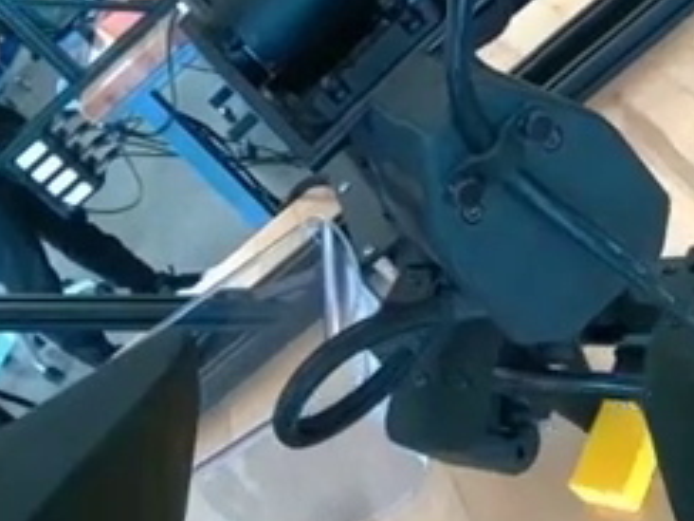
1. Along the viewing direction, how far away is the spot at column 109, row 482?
2.9 inches
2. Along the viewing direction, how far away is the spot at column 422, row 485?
19.4 inches
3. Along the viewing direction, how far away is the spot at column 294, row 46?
11.1 inches
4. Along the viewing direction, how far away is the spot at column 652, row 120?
22.3 inches
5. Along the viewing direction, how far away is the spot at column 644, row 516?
15.4 inches
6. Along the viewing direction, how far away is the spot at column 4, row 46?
79.0 inches
